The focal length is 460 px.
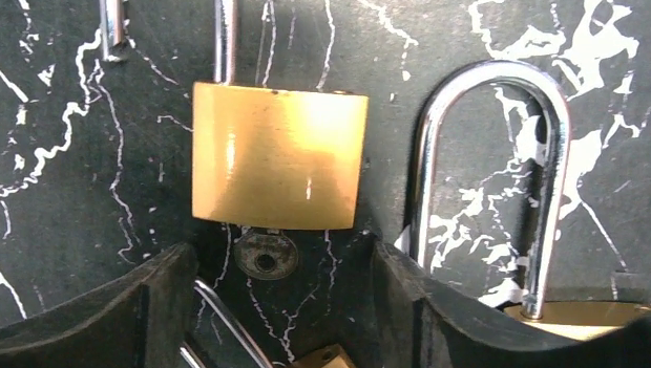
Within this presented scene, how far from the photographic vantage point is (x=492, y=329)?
77 mm

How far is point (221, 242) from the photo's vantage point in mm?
150

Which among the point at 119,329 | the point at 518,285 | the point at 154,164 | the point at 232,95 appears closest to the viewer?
the point at 119,329

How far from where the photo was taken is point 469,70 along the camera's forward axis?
0.134 metres

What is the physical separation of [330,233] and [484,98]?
0.210 ft

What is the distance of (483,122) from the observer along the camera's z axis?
0.144 meters

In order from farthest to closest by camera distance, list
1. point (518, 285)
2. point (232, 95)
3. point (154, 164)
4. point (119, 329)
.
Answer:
1. point (518, 285)
2. point (154, 164)
3. point (232, 95)
4. point (119, 329)

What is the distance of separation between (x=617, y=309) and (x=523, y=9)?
0.107m

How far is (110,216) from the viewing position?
0.145 metres

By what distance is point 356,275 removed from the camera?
0.156m

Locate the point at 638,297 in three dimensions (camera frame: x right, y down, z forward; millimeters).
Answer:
(112, 41, 166)

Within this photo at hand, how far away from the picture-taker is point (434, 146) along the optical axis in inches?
5.58

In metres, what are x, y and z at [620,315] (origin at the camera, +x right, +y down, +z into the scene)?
(0.101, 0.045, 0.158)

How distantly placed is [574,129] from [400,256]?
70 mm

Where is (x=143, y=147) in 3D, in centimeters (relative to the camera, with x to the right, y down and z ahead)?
(-5.7, -1.1, 13.9)

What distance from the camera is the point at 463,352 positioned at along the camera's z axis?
0.069m

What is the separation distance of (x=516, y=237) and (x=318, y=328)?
75 mm

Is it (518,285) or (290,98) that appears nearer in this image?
(290,98)

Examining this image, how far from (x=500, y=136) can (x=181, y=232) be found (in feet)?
0.350

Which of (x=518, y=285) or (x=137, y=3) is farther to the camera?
(x=518, y=285)

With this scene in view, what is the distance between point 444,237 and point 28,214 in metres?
0.137

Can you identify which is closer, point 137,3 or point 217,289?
point 137,3

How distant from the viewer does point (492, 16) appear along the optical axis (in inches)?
5.31
